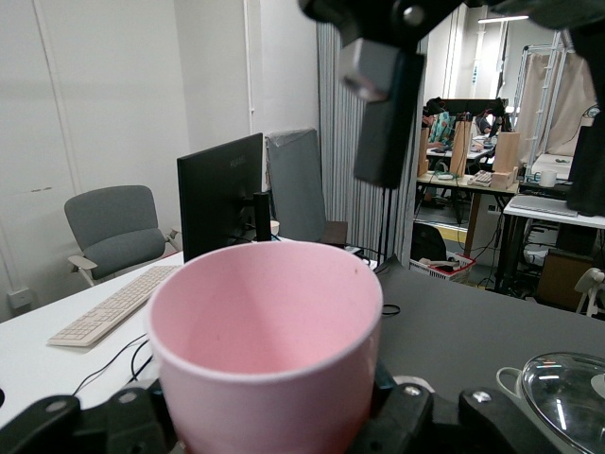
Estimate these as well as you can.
<question>Let me know the depth of the spot at (38, 292). [metres] Round it.</question>
<answer>2.0 meters.</answer>
<question>Along the viewing direction, how far away is the spot at (571, 377), in metres? Round it.</question>
<answer>0.6 meters.</answer>
<question>depth of the spot at (51, 155)
[metres] Round it.</question>
<answer>1.9 meters.</answer>
<question>Depth comparison between the spot at (115, 304) and the spot at (97, 433): which is farther?</question>
<answer>The spot at (115, 304).</answer>
<question>From the spot at (38, 292), how far is the spot at (51, 155), in metres? Round it.</question>
<answer>0.8 meters.</answer>
<question>camera to the spot at (55, 175) distance pls
[metres] Round it.</question>
<answer>2.0 meters.</answer>
